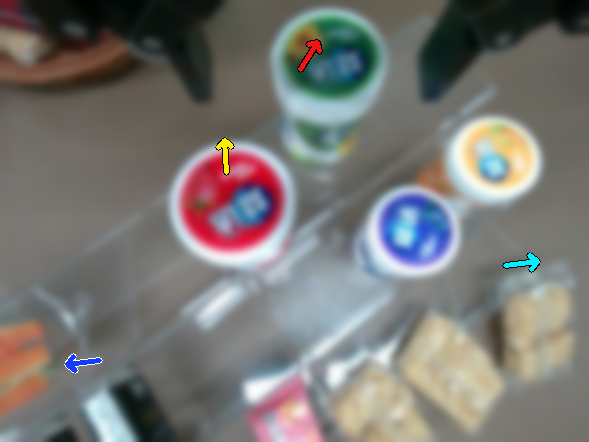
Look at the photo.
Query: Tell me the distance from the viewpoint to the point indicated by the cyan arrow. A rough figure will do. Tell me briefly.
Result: Roughly 379 millimetres.
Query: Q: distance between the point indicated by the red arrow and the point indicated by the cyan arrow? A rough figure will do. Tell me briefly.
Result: About 354 millimetres apart.
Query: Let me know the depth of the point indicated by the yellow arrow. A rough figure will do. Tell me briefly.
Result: It's 407 millimetres away.
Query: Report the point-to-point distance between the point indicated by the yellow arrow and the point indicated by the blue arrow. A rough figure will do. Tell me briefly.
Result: Approximately 268 millimetres.
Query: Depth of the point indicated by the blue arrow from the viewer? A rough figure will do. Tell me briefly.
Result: Roughly 222 millimetres from the viewpoint.
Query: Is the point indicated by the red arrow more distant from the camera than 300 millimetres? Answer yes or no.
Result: No
